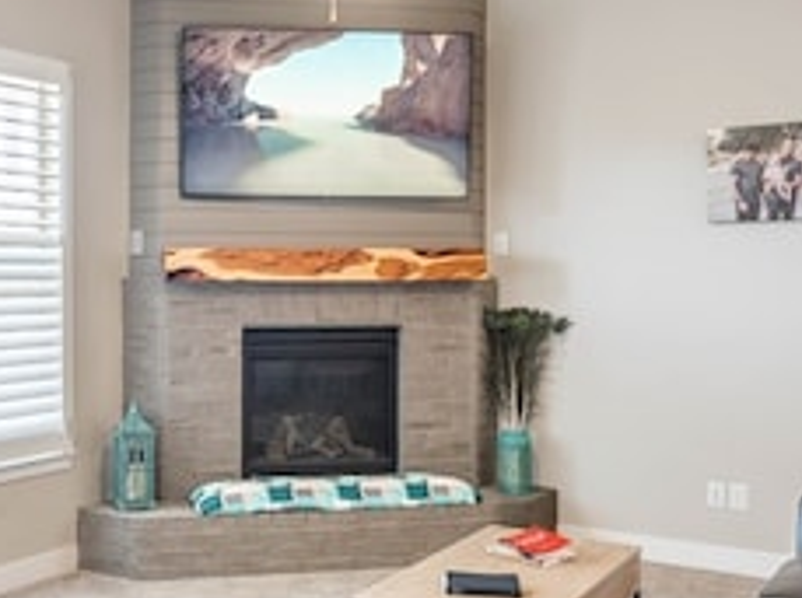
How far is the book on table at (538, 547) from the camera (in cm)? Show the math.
Endpoints: (494, 538), (576, 552)
Actual span ≈ 27.5 cm
Span in the image = √((576 − 494)² + (552 − 538)²) = 83 px
Focal length ≈ 1090 px
Distance = focal length × actual span ÷ span in the image = 1090 × 27.5 ÷ 83 = 361.1 cm
